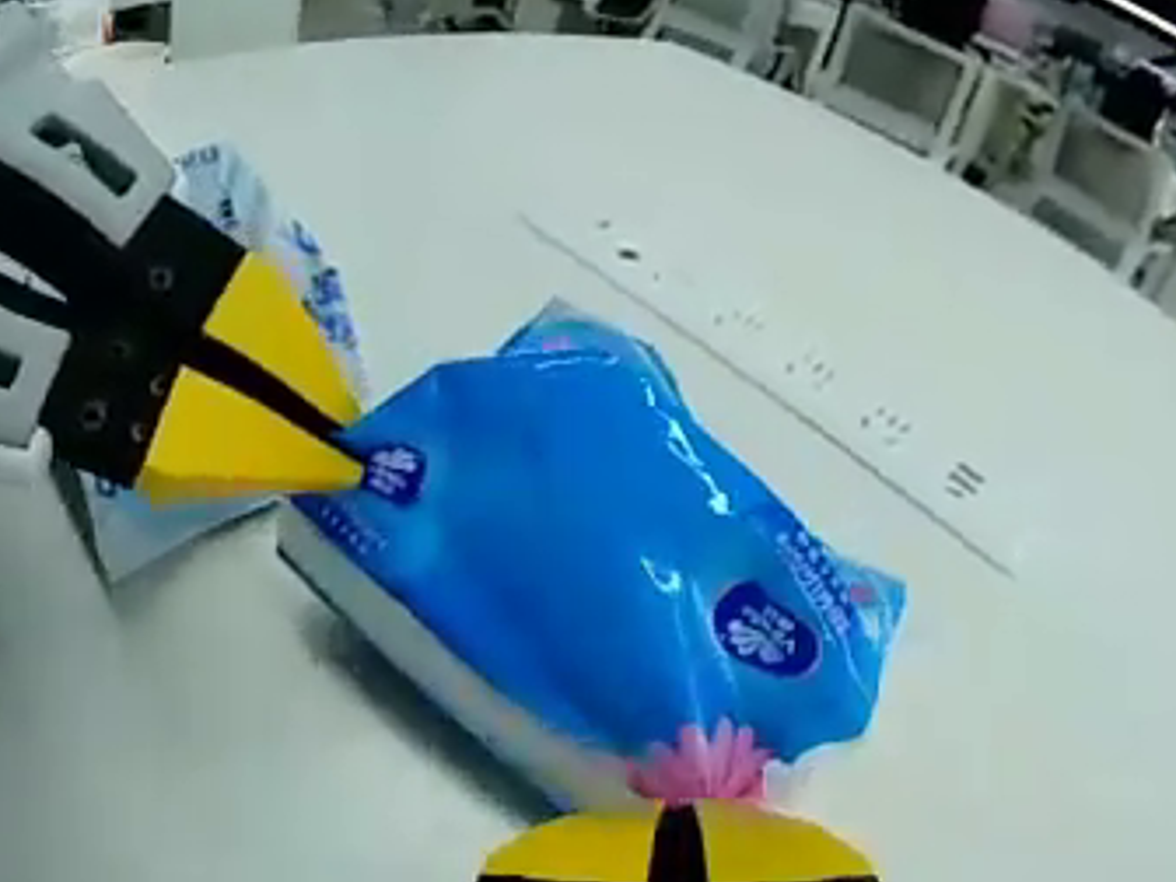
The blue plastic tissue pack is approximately 0.079 metres in width.
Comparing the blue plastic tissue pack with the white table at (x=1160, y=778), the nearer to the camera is the blue plastic tissue pack.
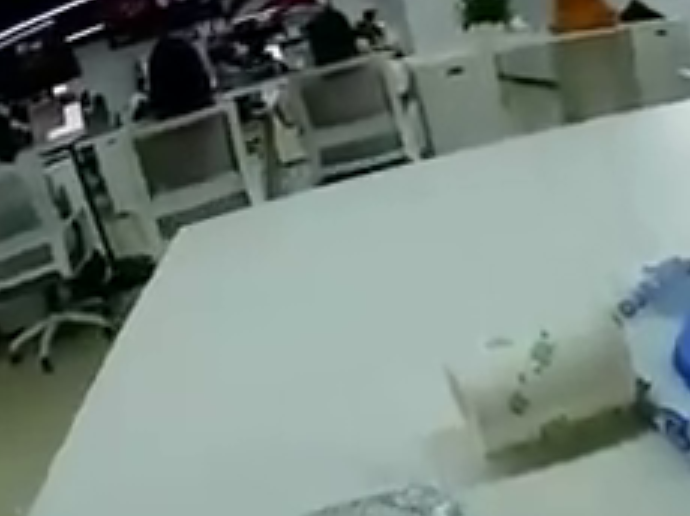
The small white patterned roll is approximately 0.048 metres in width.
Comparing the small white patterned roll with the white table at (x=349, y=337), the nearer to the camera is the small white patterned roll.
